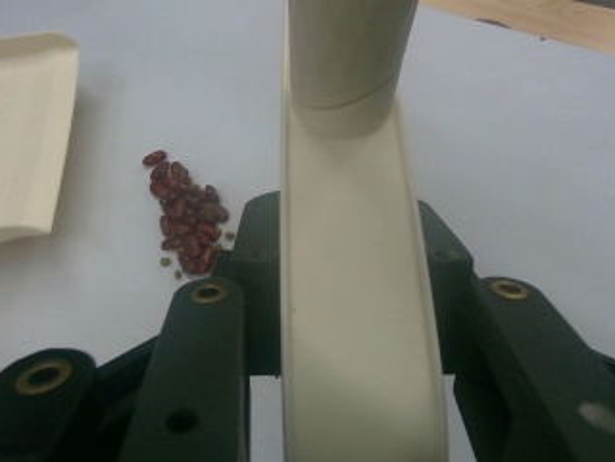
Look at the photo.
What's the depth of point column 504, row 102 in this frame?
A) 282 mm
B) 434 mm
A) 282 mm

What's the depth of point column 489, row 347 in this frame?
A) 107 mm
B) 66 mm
B) 66 mm

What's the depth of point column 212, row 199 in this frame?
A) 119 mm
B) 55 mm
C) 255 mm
C) 255 mm

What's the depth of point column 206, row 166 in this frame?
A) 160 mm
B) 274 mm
B) 274 mm

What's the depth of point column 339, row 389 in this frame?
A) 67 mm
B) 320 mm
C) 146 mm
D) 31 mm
A) 67 mm

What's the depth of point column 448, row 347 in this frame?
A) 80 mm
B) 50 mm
A) 80 mm

